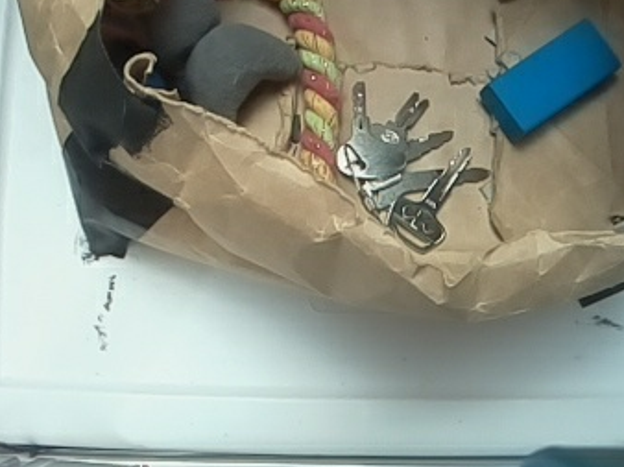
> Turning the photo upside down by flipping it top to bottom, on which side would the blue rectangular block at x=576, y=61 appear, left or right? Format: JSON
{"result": "right"}
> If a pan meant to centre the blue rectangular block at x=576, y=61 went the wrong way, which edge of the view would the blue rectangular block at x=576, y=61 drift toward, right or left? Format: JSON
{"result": "right"}
